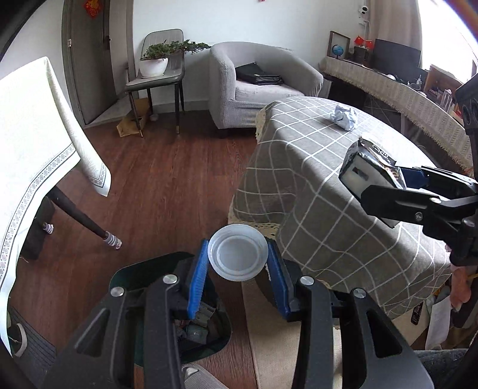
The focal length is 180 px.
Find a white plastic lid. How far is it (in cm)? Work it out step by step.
Location: (238, 250)
Edge pixels: (237, 223), (237, 281)
Size in the image = 281 - 223 = 58 px
Real size ≈ 4.1 cm
Depth = focal length · real size / size in the image = 180 · 4.1 / 58 = 12.7 cm
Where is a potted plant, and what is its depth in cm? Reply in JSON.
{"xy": [153, 64], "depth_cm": 90.9}
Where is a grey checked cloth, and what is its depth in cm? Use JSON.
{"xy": [291, 185], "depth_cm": 24.2}
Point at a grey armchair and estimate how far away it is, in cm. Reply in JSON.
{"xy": [236, 101], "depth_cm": 95.7}
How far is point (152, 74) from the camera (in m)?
0.983
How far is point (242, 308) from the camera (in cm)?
52.2
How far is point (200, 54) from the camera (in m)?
1.143
